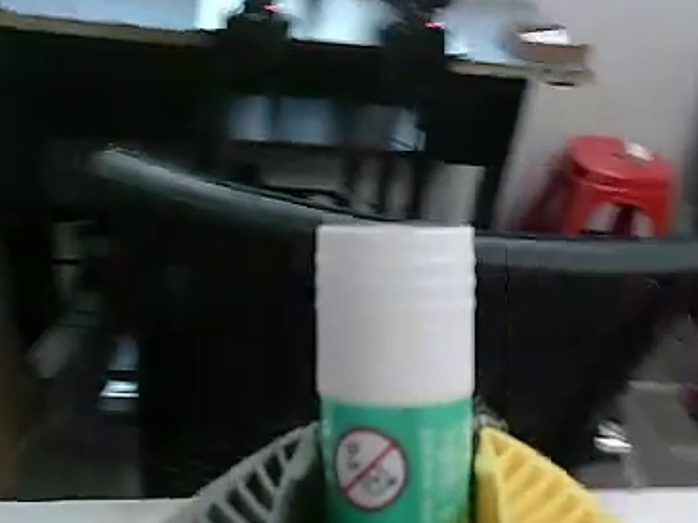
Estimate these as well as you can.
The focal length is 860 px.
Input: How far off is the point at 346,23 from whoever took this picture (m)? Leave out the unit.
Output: 1.28
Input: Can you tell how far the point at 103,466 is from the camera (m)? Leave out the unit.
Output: 1.51
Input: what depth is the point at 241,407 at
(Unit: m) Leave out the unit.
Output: 0.75
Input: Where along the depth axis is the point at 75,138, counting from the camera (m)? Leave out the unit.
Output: 1.63
